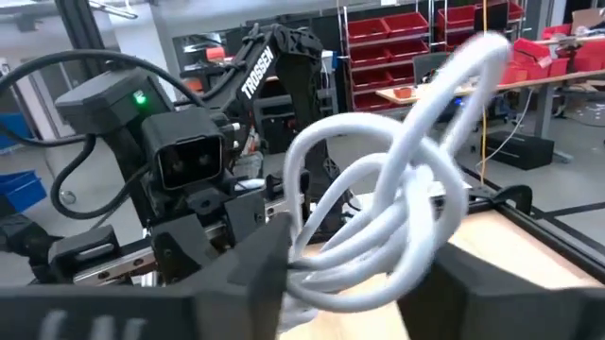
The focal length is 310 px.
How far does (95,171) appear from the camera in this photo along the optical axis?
3675mm

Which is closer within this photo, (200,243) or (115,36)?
(200,243)

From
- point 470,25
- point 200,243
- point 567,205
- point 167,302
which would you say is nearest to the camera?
point 167,302

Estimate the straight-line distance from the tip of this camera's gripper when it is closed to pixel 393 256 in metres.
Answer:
0.035

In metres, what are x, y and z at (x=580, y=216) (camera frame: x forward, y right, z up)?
(1.711, 1.577, -0.264)

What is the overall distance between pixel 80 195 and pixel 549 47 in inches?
168.67

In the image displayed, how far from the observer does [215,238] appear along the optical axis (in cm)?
20.9

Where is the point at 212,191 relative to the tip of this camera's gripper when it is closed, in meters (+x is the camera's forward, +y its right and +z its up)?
(0.106, -0.075, 0.004)

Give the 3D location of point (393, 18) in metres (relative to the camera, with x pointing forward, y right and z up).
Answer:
(3.454, 1.034, 1.736)

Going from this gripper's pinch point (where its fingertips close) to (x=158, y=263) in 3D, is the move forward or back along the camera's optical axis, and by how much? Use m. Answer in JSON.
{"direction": "forward", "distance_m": 0.083}

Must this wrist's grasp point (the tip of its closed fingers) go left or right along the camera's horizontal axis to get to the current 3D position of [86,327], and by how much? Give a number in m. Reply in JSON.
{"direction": "left", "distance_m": 0.036}

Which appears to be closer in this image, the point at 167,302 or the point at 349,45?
the point at 167,302

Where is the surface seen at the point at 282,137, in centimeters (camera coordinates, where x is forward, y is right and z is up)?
(334.0, -23.0, 36.1)

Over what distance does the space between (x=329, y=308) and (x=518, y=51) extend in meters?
2.773

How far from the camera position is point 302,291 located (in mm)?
90

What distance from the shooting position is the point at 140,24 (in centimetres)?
423.4

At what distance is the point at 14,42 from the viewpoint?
358.8 cm

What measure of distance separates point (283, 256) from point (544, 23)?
15.847ft

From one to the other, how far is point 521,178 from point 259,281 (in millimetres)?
2678

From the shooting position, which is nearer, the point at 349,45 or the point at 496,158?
the point at 496,158

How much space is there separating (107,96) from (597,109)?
409.8 cm

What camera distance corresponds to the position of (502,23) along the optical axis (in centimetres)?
291.1

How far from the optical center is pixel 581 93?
3055 mm

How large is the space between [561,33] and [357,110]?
200.3 cm

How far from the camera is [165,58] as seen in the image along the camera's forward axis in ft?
14.068

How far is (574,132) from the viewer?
282.4cm

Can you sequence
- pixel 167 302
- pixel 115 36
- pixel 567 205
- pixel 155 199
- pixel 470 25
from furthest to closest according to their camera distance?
1. pixel 115 36
2. pixel 470 25
3. pixel 567 205
4. pixel 155 199
5. pixel 167 302
